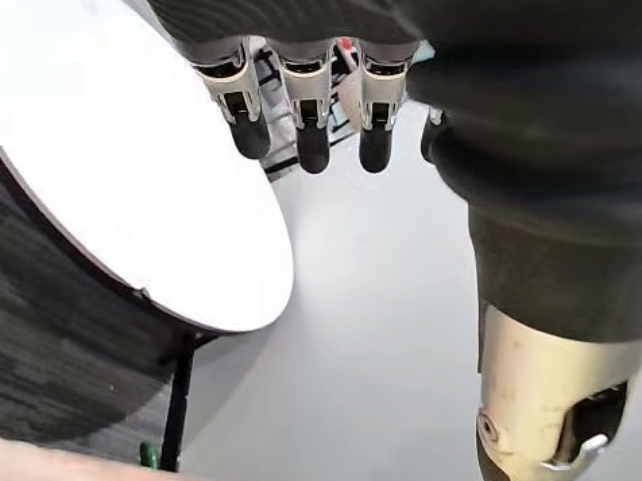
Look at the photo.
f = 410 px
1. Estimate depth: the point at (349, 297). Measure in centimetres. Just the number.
80.7
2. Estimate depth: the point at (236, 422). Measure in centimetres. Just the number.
78.5
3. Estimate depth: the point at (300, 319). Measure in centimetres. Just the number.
83.1
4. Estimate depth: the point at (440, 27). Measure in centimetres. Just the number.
5.7
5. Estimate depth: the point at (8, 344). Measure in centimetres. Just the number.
82.2
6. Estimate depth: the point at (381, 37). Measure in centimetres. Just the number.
8.8
